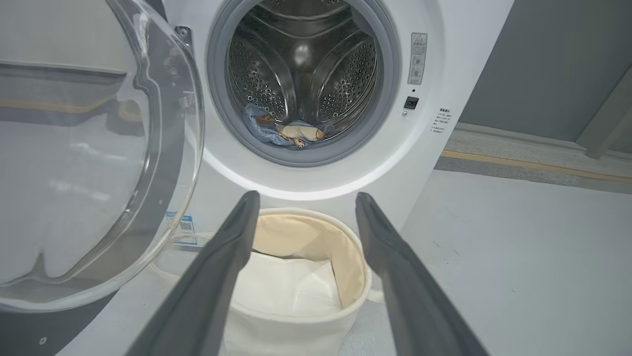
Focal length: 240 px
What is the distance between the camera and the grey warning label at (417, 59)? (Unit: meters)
0.405 meters
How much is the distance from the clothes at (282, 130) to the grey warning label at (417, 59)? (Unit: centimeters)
30.1 centimeters
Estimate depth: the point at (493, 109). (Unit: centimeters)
143.2 centimeters
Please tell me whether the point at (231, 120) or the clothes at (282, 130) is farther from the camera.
the clothes at (282, 130)
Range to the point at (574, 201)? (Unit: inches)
48.9 inches
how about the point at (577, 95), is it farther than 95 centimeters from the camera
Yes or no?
yes
